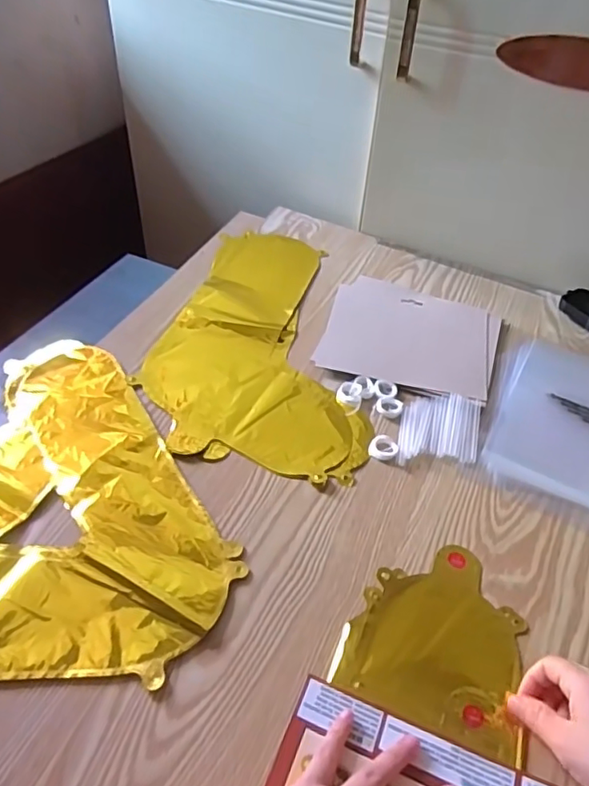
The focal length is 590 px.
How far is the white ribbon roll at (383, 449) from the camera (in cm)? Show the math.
Opposite edges: (367, 449), (398, 449)
True size: about 3.1 cm
Size in the image = 398 - 367 = 31 px
Distance from the camera = focal length * true size / size in the image = 590 * 3.1 / 31 = 59.0 cm
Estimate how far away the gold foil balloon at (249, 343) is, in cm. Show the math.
Opposite edges: (274, 234), (276, 474)
True size: about 28.3 cm
Size in the image = sqrt((276 - 274)^2 + (474 - 234)^2) = 240 px
Distance from the camera = focal length * true size / size in the image = 590 * 28.3 / 240 = 69.6 cm
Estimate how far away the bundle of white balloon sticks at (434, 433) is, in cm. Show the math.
Opposite edges: (398, 429), (479, 429)
True size: about 8.2 cm
Size in the image = 479 - 398 = 81 px
Distance from the camera = focal length * true size / size in the image = 590 * 8.2 / 81 = 59.7 cm
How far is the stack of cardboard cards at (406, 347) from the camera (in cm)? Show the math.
Opposite edges: (328, 320), (495, 356)
True size: about 20.6 cm
Size in the image = sqrt((495 - 328)^2 + (356 - 320)^2) = 171 px
Distance from the camera = focal length * true size / size in the image = 590 * 20.6 / 171 = 71.1 cm
